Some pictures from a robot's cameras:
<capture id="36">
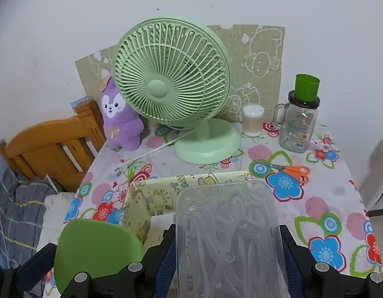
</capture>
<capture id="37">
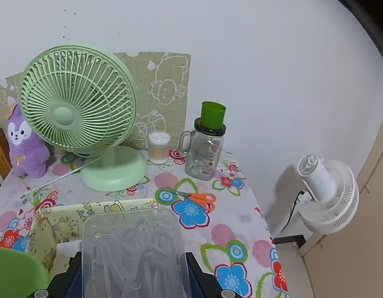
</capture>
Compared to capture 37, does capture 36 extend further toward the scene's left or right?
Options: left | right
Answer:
left
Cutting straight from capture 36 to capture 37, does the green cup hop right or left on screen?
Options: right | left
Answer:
left
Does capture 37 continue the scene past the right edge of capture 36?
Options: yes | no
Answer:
yes
